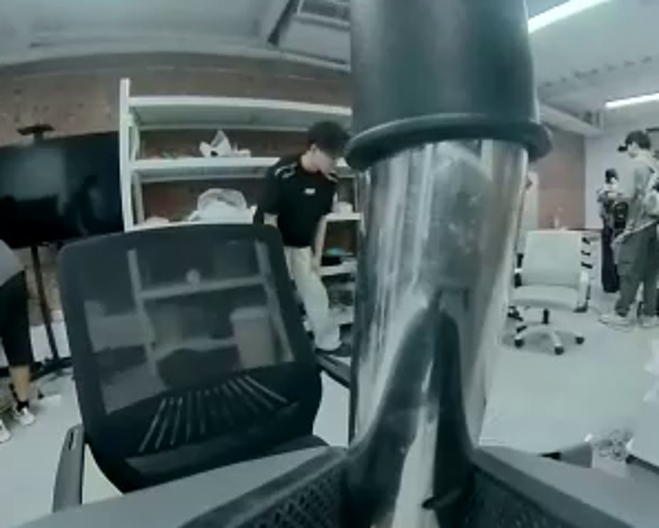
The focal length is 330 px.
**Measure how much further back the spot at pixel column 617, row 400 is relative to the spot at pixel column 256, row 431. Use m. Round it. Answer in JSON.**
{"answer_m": 0.6}

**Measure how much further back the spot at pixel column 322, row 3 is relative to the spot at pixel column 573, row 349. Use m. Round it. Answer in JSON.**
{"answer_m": 0.3}

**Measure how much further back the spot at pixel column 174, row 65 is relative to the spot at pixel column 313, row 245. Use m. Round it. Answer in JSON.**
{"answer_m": 0.4}

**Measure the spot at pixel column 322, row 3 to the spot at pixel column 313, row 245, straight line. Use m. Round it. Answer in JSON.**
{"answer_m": 2.0}

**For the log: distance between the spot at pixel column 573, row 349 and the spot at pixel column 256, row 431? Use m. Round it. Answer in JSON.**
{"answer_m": 2.5}

